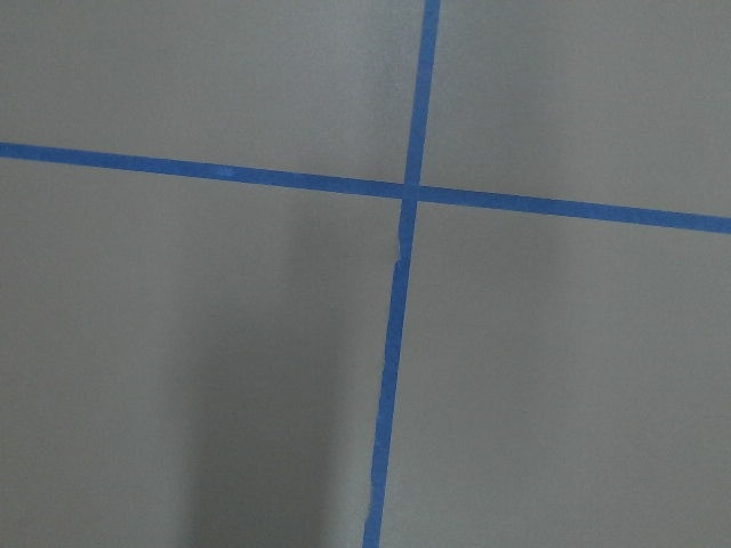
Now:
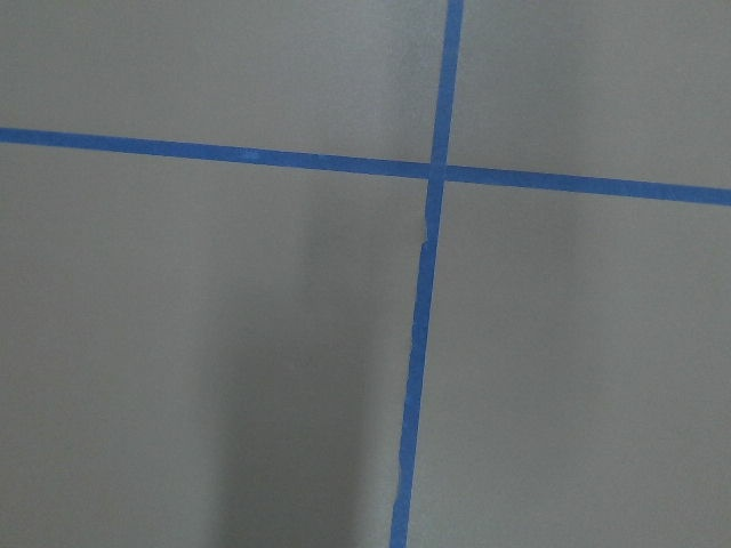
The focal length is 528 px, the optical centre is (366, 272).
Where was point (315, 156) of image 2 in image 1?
[290, 175]
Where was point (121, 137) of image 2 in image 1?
[94, 152]
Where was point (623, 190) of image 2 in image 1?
[591, 212]
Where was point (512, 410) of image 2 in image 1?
[482, 428]
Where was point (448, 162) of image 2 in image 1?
[421, 183]
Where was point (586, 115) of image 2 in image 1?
[556, 139]
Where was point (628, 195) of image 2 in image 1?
[596, 218]
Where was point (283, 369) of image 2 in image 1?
[256, 387]
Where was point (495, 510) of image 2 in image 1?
[465, 528]
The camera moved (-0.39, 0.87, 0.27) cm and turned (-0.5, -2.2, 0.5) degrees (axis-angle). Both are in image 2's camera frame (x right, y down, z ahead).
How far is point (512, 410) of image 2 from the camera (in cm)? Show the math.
Match in image 1: (482, 428)
Lens distortion: small
With the camera's turn undone = (482, 428) rotated by (0.5, 2.2, -0.5) degrees = (504, 423)
Shift in y = 423 - 410 = 13 px
Pixels from centre = 423 - 272 = 151 px
Depth = (focal length × move down - pixels from centre × move ahead) / shift = (528 × 0.87 - 151 × 0.27) / 13 = (459.36 - 40.77) / 13 = 418.59 / 13 = 32.2 cm
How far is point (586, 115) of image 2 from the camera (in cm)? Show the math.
Match in image 1: (556, 139)
Lens distortion: small
With the camera's turn undone = (556, 139) rotated by (0.5, 2.2, -0.5) degrees = (578, 130)
Shift in y = 130 - 115 = 15 px
Pixels from centre = 130 - 272 = -142 px
Depth = (focal length × move down - pixels from centre × move ahead) / shift = (528 × 0.87 - (-142) × 0.27) / 15 = (459.36 - (-38.34)) / 15 = 497.7 / 15 = 33.2 cm
